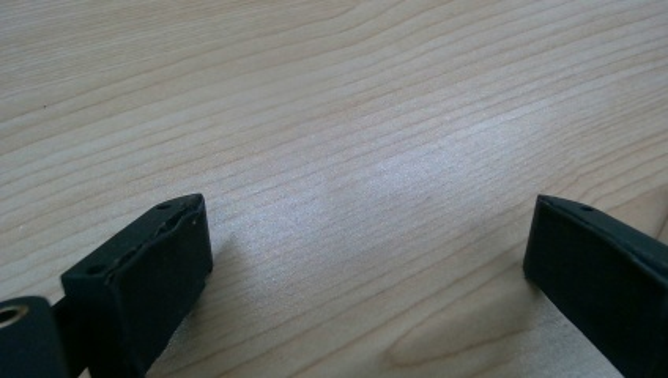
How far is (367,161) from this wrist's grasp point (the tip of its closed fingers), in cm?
1.7

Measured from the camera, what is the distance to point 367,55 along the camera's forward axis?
13.7 centimetres

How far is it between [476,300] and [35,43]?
191 mm

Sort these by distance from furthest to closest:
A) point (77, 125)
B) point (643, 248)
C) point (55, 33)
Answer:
point (55, 33) → point (77, 125) → point (643, 248)

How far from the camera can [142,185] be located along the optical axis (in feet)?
0.363

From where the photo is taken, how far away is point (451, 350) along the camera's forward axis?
89mm

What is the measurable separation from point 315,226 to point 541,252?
60 mm

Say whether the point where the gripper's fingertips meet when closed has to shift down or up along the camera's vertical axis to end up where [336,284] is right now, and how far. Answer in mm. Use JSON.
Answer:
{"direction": "down", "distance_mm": 19}

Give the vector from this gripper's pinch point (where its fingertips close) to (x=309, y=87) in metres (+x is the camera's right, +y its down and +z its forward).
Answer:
(-0.019, -0.046, 0.016)

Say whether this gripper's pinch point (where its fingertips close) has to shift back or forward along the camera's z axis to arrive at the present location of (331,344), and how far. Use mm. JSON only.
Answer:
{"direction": "back", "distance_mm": 24}

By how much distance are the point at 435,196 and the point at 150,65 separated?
0.120 meters

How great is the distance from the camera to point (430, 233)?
4.07 inches

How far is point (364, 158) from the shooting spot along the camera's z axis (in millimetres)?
115

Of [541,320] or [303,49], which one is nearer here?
[541,320]

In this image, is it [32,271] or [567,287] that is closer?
[567,287]

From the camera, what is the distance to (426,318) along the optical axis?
93mm

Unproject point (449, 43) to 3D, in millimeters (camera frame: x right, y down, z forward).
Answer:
(48, -60, 140)

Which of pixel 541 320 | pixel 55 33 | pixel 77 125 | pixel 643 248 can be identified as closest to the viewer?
pixel 643 248

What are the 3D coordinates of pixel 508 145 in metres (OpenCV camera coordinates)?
(0.060, -0.015, 0.118)

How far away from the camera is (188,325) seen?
0.301 ft

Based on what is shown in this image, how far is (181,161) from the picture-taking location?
11.5 cm

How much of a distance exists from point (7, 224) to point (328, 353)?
0.105 metres

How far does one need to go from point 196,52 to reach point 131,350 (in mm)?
116

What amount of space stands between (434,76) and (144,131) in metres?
0.109

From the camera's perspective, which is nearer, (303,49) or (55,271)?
(55,271)

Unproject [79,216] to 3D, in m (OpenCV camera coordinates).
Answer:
(-0.079, 0.008, 0.106)

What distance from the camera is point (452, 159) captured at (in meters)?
0.115
